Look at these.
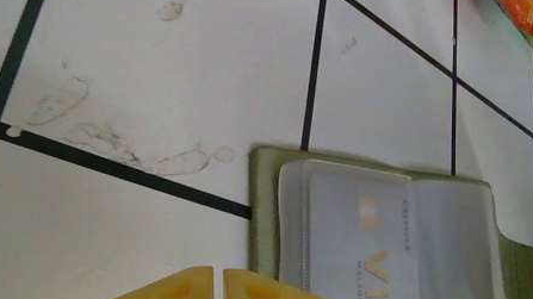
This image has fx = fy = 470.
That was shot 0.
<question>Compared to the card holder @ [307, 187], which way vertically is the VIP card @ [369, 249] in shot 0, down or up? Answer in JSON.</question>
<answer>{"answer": "down"}</answer>
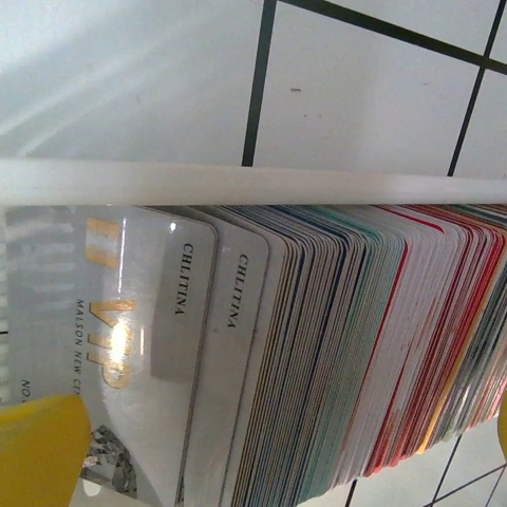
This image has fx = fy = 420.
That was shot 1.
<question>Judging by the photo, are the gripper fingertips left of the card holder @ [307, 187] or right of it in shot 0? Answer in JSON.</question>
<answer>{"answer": "left"}</answer>
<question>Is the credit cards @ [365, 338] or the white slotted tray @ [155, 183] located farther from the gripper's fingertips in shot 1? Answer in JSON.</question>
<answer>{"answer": "white slotted tray"}</answer>
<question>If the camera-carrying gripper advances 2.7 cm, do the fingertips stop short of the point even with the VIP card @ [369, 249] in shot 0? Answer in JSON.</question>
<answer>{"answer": true}</answer>
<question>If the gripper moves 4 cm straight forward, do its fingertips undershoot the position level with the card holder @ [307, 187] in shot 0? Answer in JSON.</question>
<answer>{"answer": true}</answer>
